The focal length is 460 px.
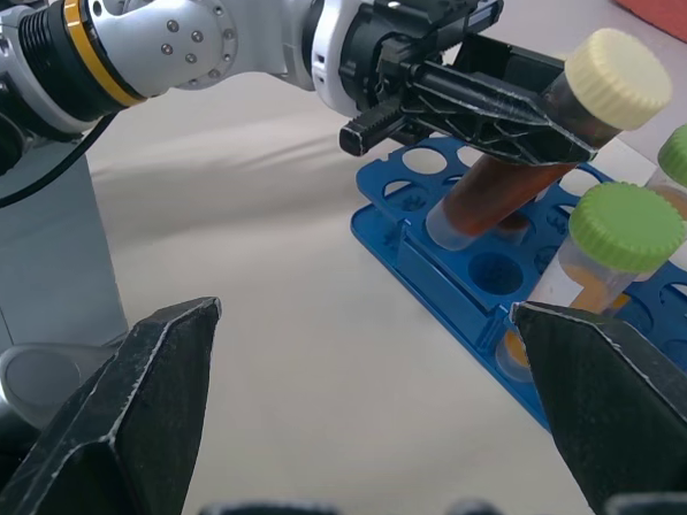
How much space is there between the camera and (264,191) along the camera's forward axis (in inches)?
12.77

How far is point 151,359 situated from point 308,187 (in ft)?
0.883

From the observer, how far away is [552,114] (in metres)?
0.156

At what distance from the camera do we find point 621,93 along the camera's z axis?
140 millimetres

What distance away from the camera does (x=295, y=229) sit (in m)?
0.306

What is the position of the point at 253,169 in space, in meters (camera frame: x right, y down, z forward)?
(-0.067, -0.065, 0.337)

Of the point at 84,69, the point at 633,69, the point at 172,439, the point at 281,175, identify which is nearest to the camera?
the point at 172,439

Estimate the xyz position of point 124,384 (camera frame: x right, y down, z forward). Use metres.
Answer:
(-0.030, 0.018, 0.062)

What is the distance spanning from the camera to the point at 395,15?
18.6 centimetres

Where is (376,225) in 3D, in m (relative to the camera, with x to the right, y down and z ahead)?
(0.022, -0.021, 0.298)

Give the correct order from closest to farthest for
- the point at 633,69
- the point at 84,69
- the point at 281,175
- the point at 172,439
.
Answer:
1. the point at 172,439
2. the point at 633,69
3. the point at 84,69
4. the point at 281,175

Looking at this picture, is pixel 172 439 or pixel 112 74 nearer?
pixel 172 439

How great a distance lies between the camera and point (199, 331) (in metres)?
0.086

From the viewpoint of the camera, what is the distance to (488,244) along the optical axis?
247 millimetres

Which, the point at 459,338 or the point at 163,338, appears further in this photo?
the point at 459,338

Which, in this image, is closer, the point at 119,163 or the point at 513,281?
the point at 513,281

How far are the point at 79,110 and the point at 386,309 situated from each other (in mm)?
199

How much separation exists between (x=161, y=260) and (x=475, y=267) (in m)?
0.191

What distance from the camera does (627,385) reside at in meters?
0.067

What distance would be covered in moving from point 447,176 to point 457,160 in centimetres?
1.6

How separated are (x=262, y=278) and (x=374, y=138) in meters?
0.135

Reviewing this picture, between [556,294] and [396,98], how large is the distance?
0.103 m

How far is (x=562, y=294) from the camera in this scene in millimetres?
183
